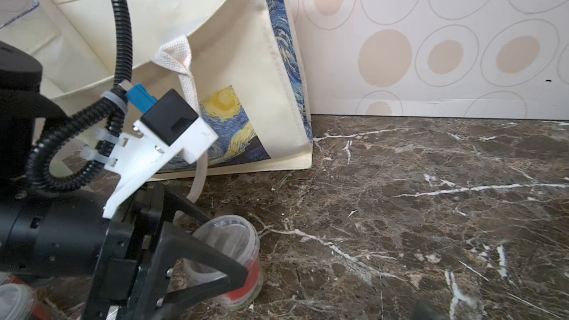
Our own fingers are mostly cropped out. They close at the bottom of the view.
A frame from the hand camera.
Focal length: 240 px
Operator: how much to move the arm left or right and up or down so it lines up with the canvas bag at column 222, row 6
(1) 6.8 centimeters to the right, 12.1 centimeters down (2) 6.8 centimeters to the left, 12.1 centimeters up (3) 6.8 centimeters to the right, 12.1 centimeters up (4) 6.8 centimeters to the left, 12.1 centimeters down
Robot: 2
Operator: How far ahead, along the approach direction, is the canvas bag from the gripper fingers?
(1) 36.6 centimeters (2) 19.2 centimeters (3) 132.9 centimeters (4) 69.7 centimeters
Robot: 2
